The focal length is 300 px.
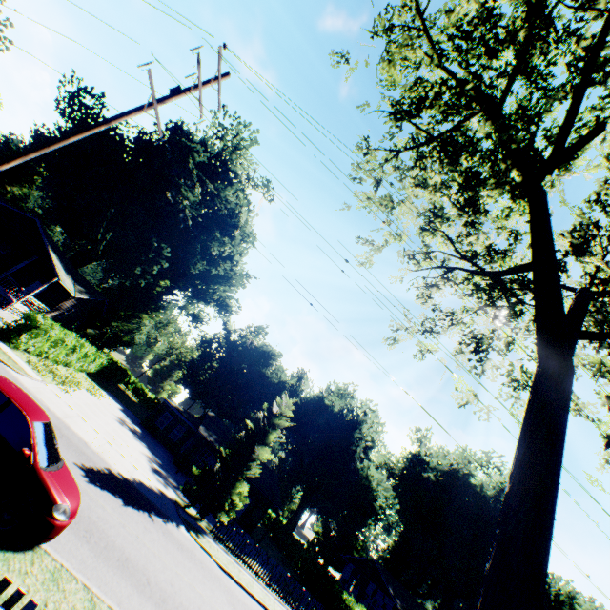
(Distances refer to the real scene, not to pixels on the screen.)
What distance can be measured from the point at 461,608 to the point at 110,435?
84585mm

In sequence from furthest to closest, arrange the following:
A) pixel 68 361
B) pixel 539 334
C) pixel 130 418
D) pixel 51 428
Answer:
pixel 130 418, pixel 68 361, pixel 51 428, pixel 539 334

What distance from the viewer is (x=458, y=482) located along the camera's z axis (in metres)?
59.1

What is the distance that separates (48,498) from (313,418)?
3766 centimetres

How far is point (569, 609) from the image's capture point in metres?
44.1

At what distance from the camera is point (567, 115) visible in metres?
7.76

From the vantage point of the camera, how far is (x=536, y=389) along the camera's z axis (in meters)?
5.08

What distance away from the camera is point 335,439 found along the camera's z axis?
38969 millimetres

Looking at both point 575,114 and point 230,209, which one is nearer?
point 575,114

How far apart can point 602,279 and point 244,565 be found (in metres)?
22.3

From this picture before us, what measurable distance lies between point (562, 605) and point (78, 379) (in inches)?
2818

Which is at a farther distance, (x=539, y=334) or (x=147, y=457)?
(x=147, y=457)

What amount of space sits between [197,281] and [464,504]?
6514cm

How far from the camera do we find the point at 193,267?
4125 centimetres

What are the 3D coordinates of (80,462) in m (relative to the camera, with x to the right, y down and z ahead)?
(-8.69, 6.11, 11.80)

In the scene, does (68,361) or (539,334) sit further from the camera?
(68,361)

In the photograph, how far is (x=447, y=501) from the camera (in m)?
58.5

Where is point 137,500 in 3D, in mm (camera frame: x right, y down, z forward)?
(-7254, 8494, 13227)

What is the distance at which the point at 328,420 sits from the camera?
39.0 m

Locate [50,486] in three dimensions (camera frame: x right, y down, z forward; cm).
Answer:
(-525, 375, 630)

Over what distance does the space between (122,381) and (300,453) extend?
31.8 metres

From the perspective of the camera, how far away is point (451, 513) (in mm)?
57062

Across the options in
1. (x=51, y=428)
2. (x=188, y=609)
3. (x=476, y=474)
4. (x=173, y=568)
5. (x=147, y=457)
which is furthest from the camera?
(x=476, y=474)
